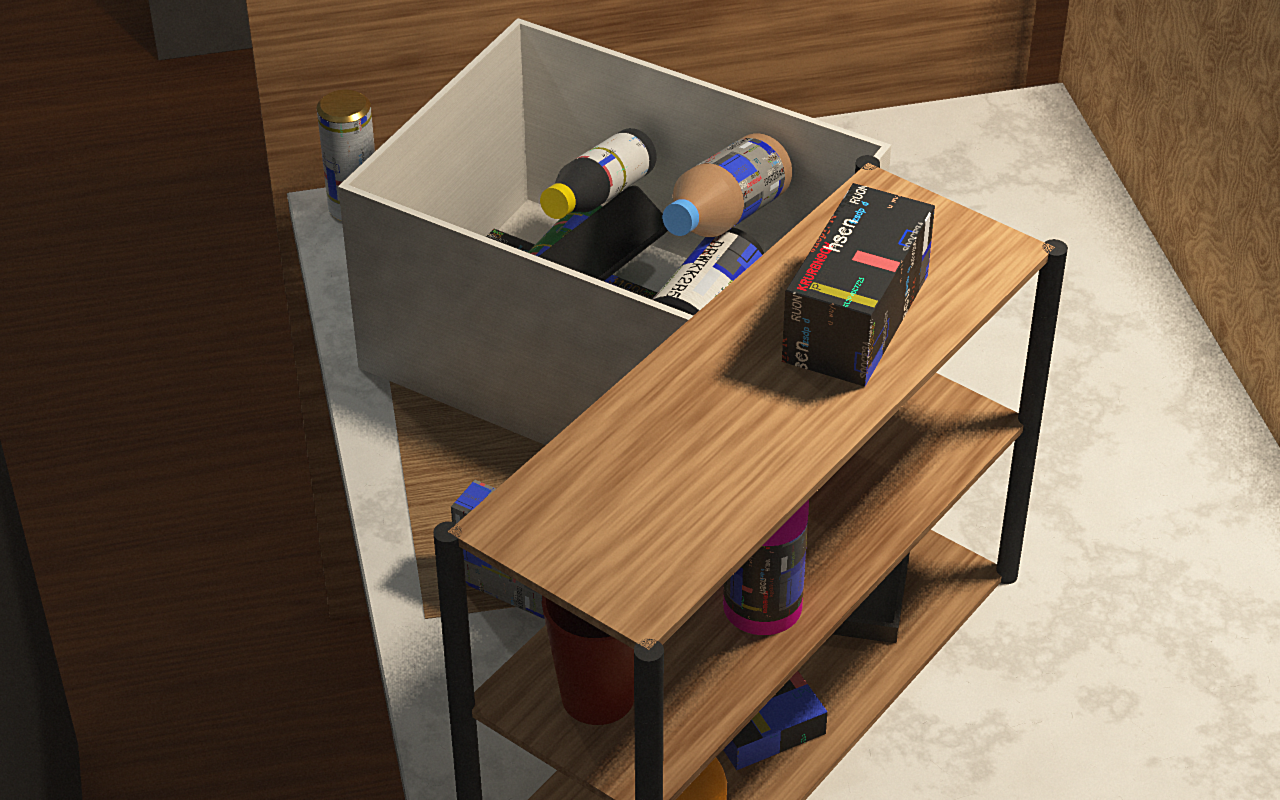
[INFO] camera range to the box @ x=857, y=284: 1.74 metres
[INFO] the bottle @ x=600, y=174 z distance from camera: 2.26 metres
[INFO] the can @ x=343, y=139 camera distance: 2.41 metres
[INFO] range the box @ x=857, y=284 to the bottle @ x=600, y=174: 0.57 metres
